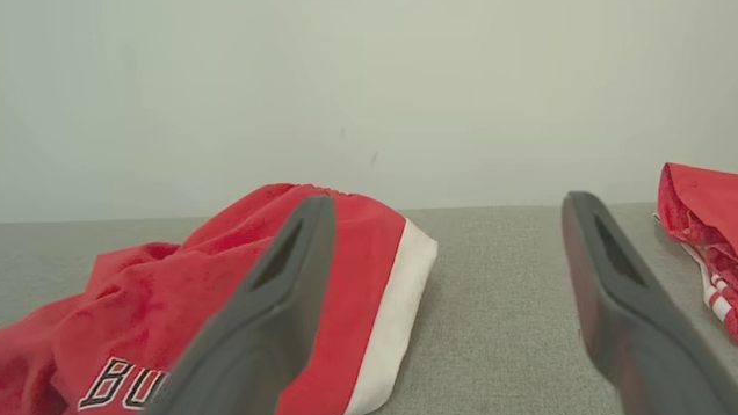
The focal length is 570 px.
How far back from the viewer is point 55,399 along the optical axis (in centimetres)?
26.8

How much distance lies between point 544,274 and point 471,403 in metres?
0.130

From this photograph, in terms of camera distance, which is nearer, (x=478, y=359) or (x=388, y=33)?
(x=478, y=359)

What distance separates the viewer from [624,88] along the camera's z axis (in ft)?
1.958

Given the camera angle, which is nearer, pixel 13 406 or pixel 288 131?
pixel 13 406

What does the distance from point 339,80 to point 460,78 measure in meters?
0.139

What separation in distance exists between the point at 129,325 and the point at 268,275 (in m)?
0.192

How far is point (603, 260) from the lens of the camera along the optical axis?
8.6cm

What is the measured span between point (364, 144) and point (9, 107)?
43.8 cm

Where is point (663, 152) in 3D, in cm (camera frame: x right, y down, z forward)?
(34.4, -6.6, 61.4)

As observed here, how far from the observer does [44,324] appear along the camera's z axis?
0.970 feet

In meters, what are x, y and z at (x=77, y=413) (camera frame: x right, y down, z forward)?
(-0.109, 0.078, 0.233)

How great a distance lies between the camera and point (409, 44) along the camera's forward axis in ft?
2.066

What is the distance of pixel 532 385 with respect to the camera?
28.4 cm

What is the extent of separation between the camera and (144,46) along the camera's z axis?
693 millimetres

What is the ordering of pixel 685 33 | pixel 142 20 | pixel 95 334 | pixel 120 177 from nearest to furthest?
pixel 95 334 < pixel 685 33 < pixel 142 20 < pixel 120 177

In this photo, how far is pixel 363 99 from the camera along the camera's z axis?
2.179 ft

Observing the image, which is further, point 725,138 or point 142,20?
point 142,20

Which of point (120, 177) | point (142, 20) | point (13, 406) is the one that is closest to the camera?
point (13, 406)

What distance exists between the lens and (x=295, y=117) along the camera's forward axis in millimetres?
689

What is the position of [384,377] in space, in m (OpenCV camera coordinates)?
(0.008, 0.084, 0.285)

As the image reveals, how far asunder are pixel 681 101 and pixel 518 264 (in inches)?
13.99

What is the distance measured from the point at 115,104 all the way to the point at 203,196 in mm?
147
